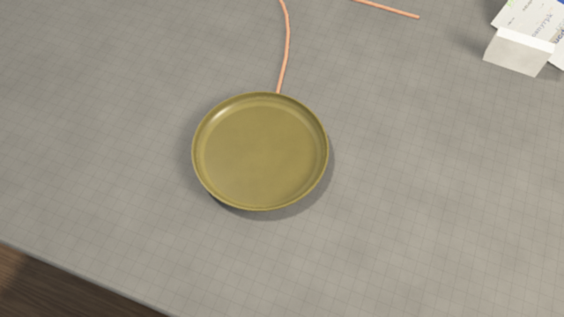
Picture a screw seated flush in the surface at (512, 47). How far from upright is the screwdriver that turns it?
90°
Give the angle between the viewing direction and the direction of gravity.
28°
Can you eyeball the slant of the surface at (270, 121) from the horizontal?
0°
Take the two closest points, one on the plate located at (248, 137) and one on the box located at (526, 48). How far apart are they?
29.7cm
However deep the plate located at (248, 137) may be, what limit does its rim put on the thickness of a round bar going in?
18.5cm
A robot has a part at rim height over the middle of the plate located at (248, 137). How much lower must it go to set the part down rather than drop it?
1.7cm
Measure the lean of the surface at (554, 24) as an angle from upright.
42°
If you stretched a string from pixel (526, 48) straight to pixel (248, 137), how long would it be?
43.4cm
